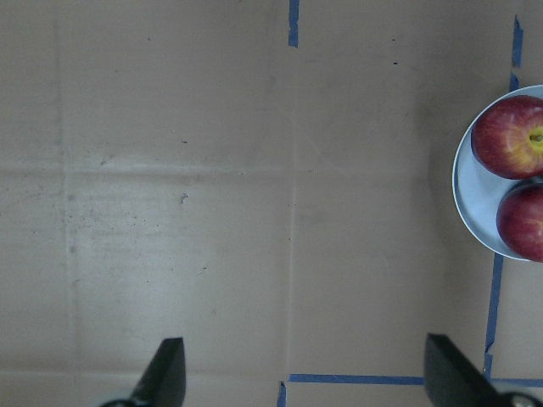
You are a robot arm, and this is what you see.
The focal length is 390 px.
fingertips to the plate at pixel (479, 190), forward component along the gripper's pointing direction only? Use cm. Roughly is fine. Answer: 27 cm
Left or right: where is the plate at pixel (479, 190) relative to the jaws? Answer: right
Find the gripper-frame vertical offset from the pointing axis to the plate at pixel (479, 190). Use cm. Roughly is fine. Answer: up by 5 cm
